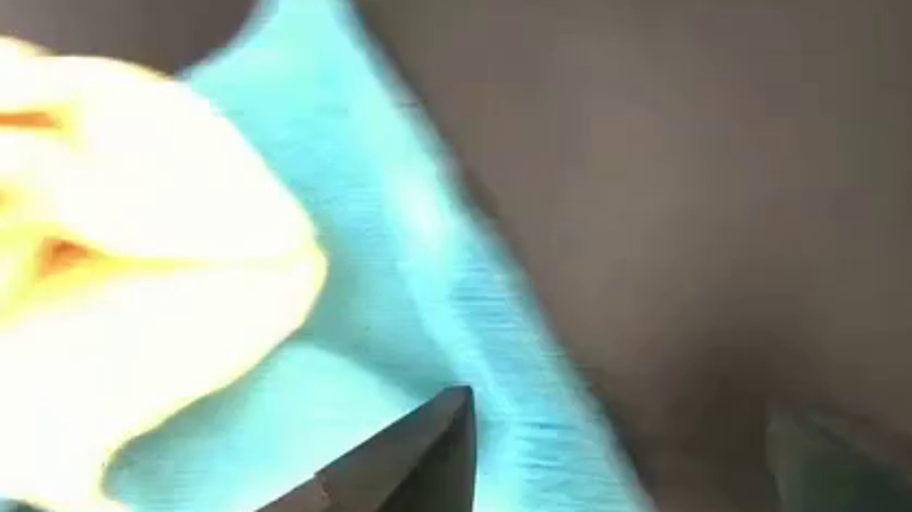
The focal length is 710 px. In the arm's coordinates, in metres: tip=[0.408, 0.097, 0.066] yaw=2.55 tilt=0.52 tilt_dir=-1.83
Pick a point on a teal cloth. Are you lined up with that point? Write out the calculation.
Teal cloth: pixel (423, 323)
Spot straight below the gripper: (652, 421)
Error right in the image ≈ -0.054 m
Error up in the image ≈ 0.023 m
Image right, in the arm's axes = (cos(yaw), sin(yaw)) = (cos(2.55), sin(2.55)) = (-0.830, 0.558)
Image up, in the arm's axes = (-sin(yaw), cos(yaw)) = (-0.558, -0.830)
Move = error right * image right + error up * image up = -0.054 * (-0.830, 0.558) + 0.023 * (-0.558, -0.830) = (0.032, -0.049) m
New position = tip + move = (0.408, 0.097) + (0.032, -0.049) = (0.440, 0.048) m
Distance to move = sqrt(0.032^2 + (-0.049)^2) = 0.059 m
Lined up (within 0.02 m)? 0.059 >= 0.02, so no
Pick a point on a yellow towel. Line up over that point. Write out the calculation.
Yellow towel: pixel (94, 260)
Spot straight below the gripper: (652, 421)
Error right in the image ≈ -0.119 m
Error up in the image ≈ 0.035 m
Image right, in the arm's axes = (cos(yaw), sin(yaw)) = (cos(2.55), sin(2.55)) = (-0.830, 0.558)
Image up, in the arm's axes = (-sin(yaw), cos(yaw)) = (-0.558, -0.830)
Move = error right * image right + error up * image up = -0.119 * (-0.830, 0.558) + 0.035 * (-0.558, -0.830) = (0.079, -0.095) m
New position = tip + move = (0.408, 0.097) + (0.079, -0.095) = (0.487, 0.002) m
Distance to move = sqrt(0.079^2 + (-0.095)^2) = 0.124 m
Lined up before moving (within 0.02 m)? 0.124 >= 0.02, so no
